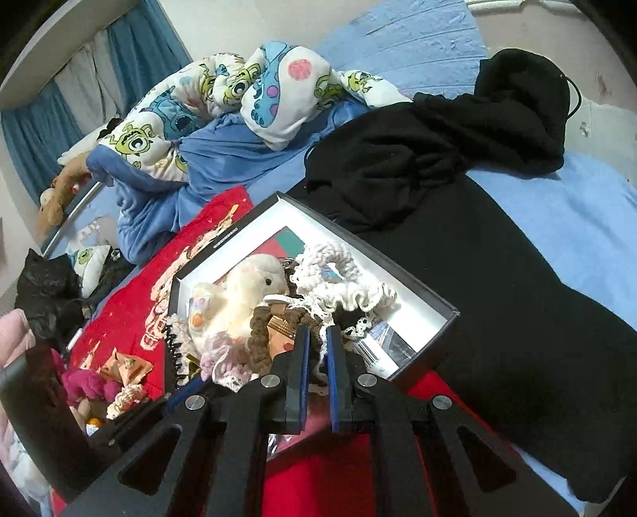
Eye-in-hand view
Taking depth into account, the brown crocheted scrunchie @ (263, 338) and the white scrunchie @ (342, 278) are 0.062m apart.
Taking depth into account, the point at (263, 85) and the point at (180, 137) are 0.414m apart.
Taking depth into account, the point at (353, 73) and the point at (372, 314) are 0.871m apart.
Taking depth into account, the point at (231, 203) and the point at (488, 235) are 0.571m apart.
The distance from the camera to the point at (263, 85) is 0.616m.
